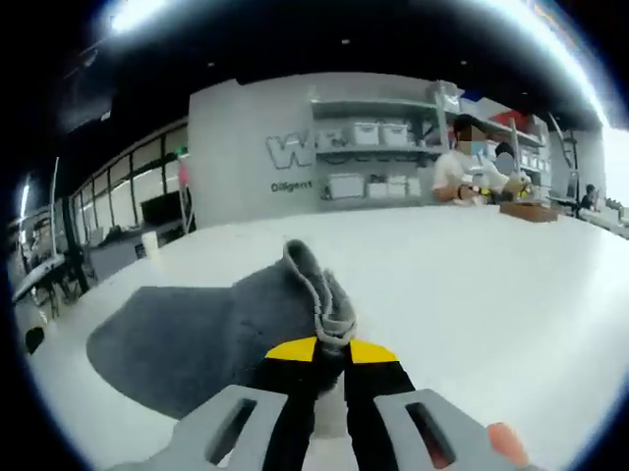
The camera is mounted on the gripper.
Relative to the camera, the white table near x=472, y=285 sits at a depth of 0.248 m.
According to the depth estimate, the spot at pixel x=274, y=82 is 2.136 m from the camera.
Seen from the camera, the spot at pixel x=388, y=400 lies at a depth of 0.058 m.
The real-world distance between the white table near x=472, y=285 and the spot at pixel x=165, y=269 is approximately 0.662 m.
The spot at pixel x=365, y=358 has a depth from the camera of 0.086 m.
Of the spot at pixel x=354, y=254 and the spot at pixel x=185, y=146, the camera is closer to the spot at pixel x=354, y=254.
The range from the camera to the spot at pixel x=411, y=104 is 1.789 m.
